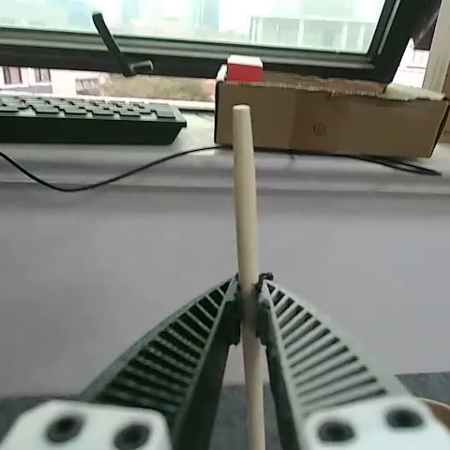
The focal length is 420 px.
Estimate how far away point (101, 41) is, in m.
0.64
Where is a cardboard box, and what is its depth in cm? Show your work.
Location: (299, 112)
Edges: (216, 105), (442, 126)
Size in pixels = √((442 − 216)² + (126 − 105)²) = 227 px
Real size ≈ 17.9 cm
Depth = focal length × real size ÷ size in pixels = 420 × 17.9 ÷ 227 = 33.1 cm
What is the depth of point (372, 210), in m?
0.40
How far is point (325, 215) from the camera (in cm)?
39.9
